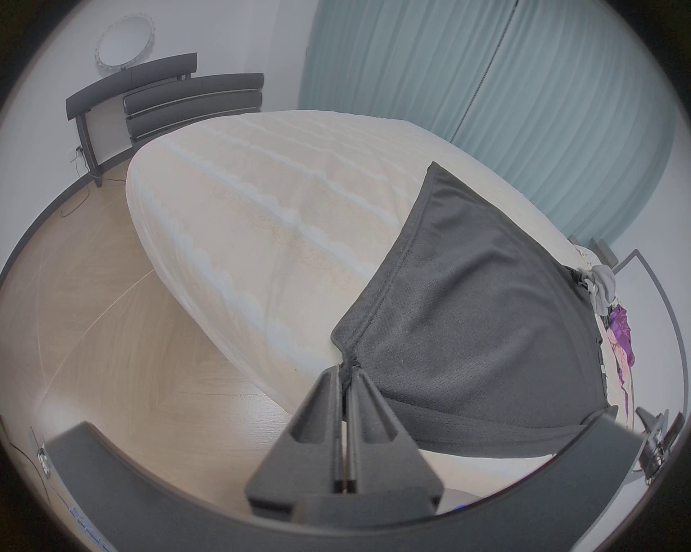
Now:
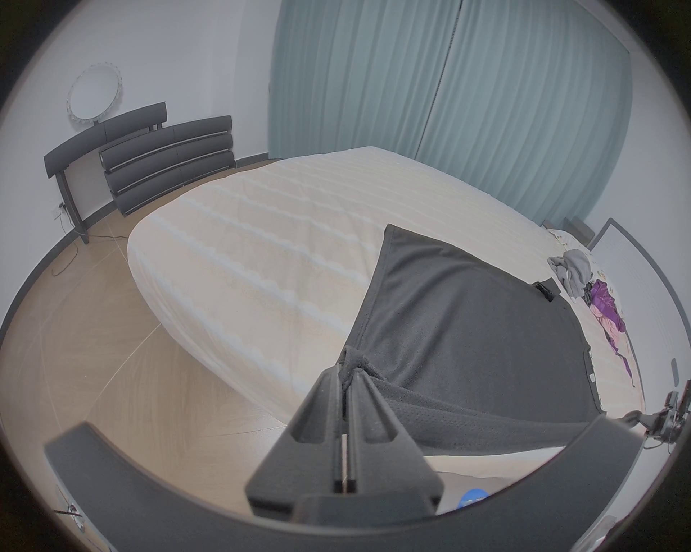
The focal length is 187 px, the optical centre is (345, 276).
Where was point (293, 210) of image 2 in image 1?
[314, 143]
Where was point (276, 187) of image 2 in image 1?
[300, 125]
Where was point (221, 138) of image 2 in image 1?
[250, 95]
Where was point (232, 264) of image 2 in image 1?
[227, 176]
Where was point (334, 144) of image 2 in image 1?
[367, 116]
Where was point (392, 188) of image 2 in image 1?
[428, 153]
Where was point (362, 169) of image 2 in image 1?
[397, 133]
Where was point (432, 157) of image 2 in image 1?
[468, 145]
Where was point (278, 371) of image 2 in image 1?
[248, 311]
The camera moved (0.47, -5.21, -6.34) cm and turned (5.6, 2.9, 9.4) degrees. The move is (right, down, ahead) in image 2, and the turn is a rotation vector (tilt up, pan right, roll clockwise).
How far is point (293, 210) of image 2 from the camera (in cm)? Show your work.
Match in image 1: (314, 143)
Lens distortion: too large to triangulate
Depth by eye ≈ 34.8 cm
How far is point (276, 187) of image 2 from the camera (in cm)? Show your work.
Match in image 1: (300, 125)
Lens distortion: too large to triangulate
Depth by eye ≈ 40.8 cm
